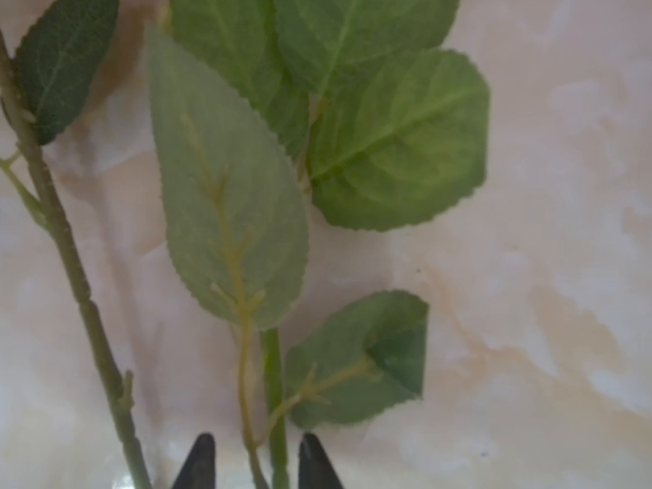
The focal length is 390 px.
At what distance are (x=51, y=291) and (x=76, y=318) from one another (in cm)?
1.0

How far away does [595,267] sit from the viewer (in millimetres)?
117

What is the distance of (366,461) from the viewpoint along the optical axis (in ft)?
0.367

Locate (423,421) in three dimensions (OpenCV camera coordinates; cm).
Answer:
(2.5, 4.5, 11.3)

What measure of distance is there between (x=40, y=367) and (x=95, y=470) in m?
0.032

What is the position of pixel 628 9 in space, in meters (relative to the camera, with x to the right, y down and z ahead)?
(0.076, -0.057, 0.115)

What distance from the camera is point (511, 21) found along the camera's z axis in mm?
111

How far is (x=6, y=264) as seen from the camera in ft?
0.317

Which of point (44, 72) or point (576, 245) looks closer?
point (44, 72)

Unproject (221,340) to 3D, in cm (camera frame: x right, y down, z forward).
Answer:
(-3.0, 2.5, 10.5)

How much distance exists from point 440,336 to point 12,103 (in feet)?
0.400

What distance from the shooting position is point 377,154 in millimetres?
87

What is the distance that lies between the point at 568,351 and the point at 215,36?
116 mm

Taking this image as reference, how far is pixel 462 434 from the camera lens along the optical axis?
0.115 m

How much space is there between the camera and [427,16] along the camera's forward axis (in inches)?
3.28

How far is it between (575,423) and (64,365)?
0.141 m

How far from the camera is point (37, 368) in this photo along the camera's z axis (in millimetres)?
99

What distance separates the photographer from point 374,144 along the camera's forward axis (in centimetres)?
8.6

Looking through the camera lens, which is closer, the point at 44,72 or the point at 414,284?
the point at 44,72

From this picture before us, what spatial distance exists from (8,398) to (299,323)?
0.087m

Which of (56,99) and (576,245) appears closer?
(56,99)
